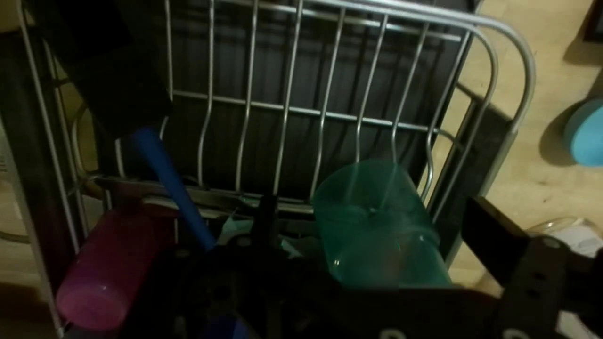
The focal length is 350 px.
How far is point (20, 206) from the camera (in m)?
0.241
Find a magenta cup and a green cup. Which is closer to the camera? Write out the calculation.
Magenta cup: at (96, 298), depth ≈ 26.7 cm
Green cup: at (377, 230), depth ≈ 23.3 cm
Comparison: 23.3 < 26.7
Closer to the camera: green cup
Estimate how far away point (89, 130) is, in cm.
29.6
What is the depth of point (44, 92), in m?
0.241
